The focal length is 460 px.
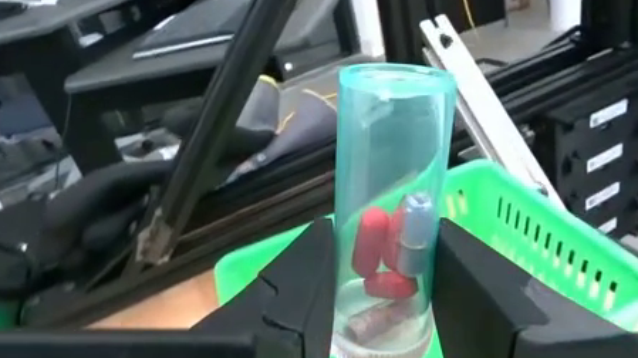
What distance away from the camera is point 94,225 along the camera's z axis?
0.298m

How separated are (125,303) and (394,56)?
23.6 cm

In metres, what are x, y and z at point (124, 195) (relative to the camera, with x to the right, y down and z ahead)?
(-0.127, 0.010, 0.303)

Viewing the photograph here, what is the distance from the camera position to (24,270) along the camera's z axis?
0.964 feet

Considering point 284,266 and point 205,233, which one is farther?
point 205,233

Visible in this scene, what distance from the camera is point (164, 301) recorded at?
295mm

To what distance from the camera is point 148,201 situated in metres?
0.294

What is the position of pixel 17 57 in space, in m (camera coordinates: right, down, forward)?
(-0.412, -0.166, 0.626)

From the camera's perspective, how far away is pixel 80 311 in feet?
0.926

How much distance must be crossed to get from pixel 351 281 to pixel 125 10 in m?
0.779

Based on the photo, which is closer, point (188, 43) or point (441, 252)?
point (441, 252)

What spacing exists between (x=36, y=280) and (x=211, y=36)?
0.373 m

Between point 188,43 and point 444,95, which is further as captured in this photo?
point 188,43

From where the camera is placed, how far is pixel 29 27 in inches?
23.76

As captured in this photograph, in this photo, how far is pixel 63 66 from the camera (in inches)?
24.94

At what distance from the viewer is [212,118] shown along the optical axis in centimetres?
26.7

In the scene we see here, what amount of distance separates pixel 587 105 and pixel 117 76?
0.530 m
